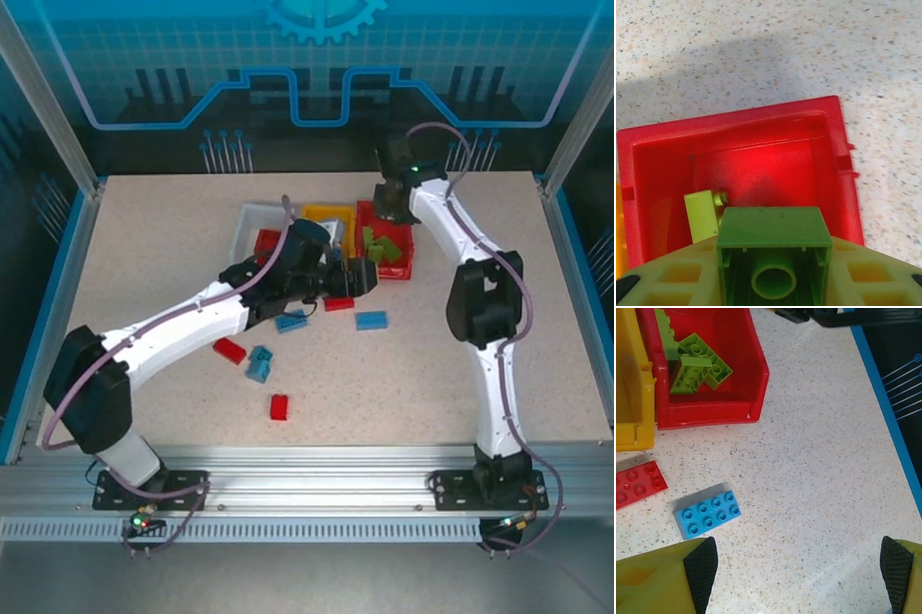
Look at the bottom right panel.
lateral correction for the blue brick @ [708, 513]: left
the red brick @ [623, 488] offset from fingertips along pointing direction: 12 cm
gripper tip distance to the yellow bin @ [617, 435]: 21 cm
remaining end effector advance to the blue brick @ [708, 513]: 14 cm
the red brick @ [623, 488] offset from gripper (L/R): left 16 cm
